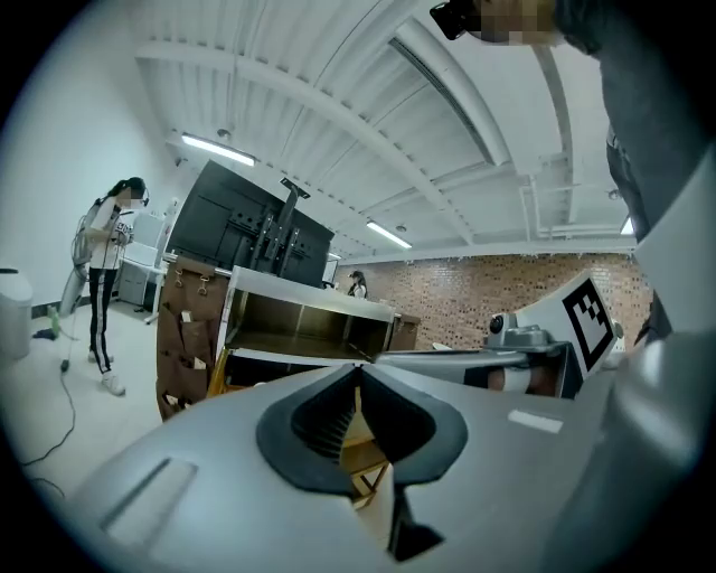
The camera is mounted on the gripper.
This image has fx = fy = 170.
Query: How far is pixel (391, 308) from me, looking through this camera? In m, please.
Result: 0.855 m
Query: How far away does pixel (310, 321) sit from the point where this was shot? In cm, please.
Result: 108.3 cm
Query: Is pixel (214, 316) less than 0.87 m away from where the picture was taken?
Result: Yes
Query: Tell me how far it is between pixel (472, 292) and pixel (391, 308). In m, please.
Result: 2.884 m
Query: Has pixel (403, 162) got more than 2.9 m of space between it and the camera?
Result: No
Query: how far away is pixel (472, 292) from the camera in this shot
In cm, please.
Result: 289.5 cm
